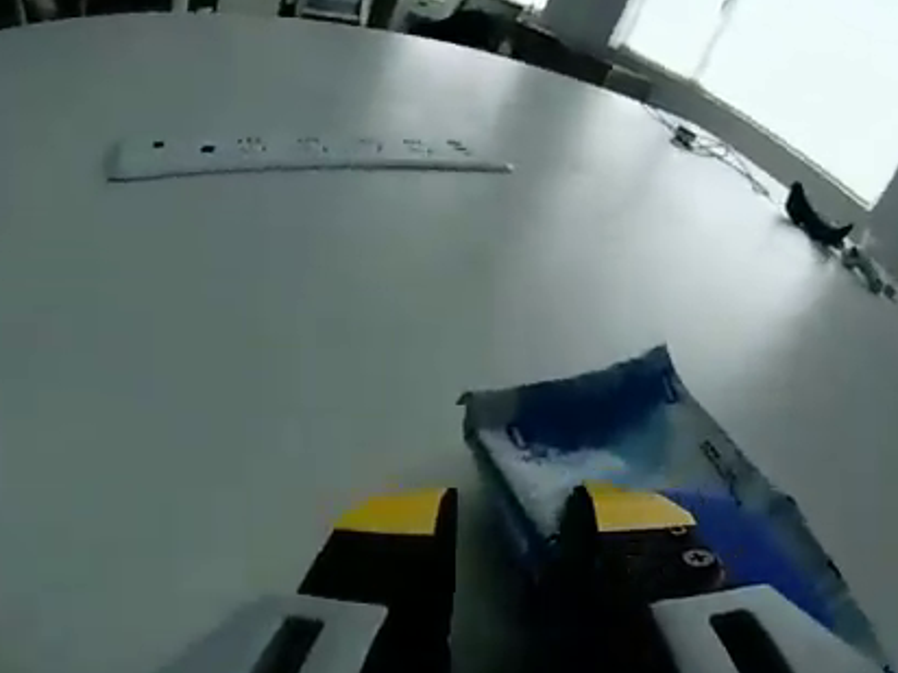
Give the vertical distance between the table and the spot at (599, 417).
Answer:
0.021 metres
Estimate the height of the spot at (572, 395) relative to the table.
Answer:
0.027 metres
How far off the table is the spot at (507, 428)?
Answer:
0.022 metres
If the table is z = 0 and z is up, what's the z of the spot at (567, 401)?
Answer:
0.026 metres
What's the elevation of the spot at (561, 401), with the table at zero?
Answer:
0.026 metres
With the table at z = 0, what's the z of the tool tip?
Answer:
0.016 metres
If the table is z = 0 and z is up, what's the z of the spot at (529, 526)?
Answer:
0.022 metres
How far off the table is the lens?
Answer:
0.123 metres
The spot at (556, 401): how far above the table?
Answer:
0.027 metres
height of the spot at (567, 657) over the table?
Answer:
0.000 metres
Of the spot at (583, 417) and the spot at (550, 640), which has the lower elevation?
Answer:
the spot at (550, 640)
